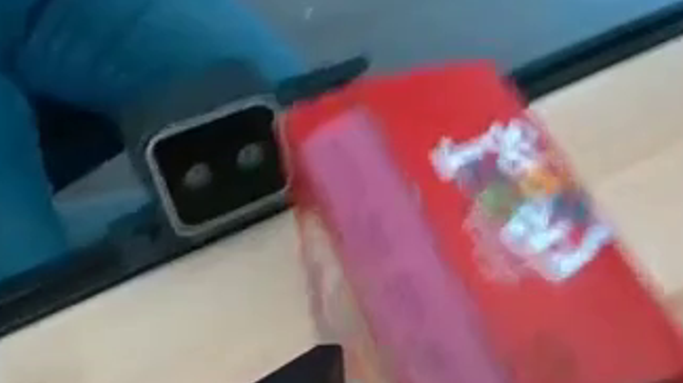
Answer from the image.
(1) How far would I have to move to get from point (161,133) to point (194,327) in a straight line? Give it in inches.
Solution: I get 2.5 inches.
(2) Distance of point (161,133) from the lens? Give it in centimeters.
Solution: It's roughly 21.7 centimeters from the lens.
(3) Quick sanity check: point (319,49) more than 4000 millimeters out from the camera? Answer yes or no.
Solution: no
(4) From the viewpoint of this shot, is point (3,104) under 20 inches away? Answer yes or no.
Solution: no
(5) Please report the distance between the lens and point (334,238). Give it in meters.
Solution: About 0.106 meters.
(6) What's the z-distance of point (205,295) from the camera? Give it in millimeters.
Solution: It's about 242 millimeters away.
